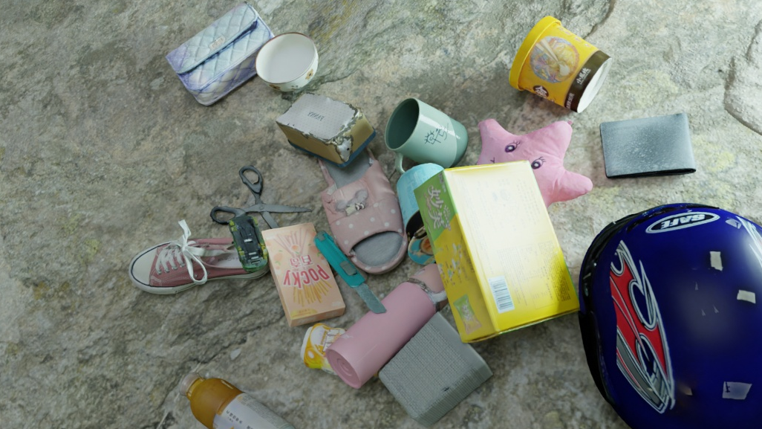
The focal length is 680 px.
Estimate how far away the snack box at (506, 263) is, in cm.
87.0
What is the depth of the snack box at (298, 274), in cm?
101.2
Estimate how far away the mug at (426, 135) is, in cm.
102.7
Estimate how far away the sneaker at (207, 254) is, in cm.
106.2
